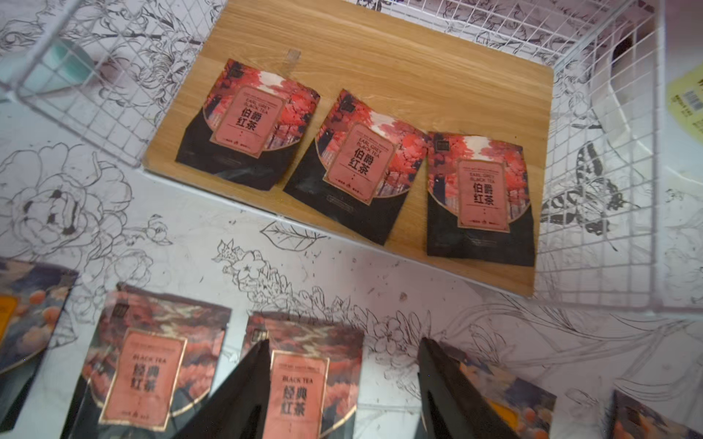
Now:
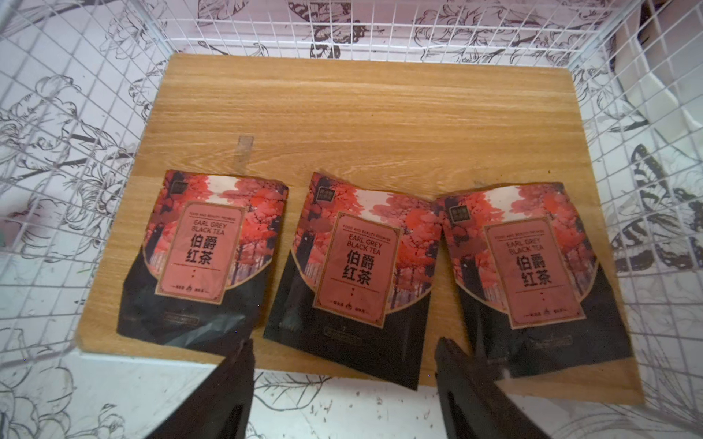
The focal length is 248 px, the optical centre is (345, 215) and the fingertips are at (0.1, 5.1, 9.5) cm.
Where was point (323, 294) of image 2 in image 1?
[332, 173]
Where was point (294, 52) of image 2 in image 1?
out of view
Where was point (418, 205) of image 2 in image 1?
[414, 132]
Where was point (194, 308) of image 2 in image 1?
[238, 156]
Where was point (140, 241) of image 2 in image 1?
[201, 104]
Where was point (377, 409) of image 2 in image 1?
[351, 264]
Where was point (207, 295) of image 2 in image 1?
[248, 149]
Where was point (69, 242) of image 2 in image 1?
[140, 95]
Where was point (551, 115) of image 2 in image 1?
[529, 98]
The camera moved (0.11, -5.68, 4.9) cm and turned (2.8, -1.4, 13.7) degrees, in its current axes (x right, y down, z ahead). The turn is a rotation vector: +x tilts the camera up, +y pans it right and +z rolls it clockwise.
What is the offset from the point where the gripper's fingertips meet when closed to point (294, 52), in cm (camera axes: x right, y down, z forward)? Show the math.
Same point in image 1: out of view, so can't triangulate
Depth by eye: about 20.0 cm
Right of the camera: about -4.0 cm
Down from the camera: about -12.3 cm
Offset = (right, down, depth) - fingertips = (-4.0, -12.3, 20.0) - (0.1, 5.1, 9.5) = (-4.1, -17.4, 10.5) cm
Between the fingers? no
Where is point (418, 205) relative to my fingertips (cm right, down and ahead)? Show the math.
Same point in image 1: (414, 132)
Lens distortion: small, but non-square pixels can throw off triangulation
Depth by eye: about 14.4 cm
Right of the camera = (x - centre x) * depth / focal length = (418 - 345) * 14.4 / 248 = 4.2 cm
Down from the camera = (y - centre y) * depth / focal length = (205 - 215) * 14.4 / 248 = -0.6 cm
Offset = (right, down, depth) - fingertips = (4.2, -0.6, 14.4) - (0.1, 5.1, 9.5) = (4.1, -5.7, 4.9) cm
Between the fingers? no
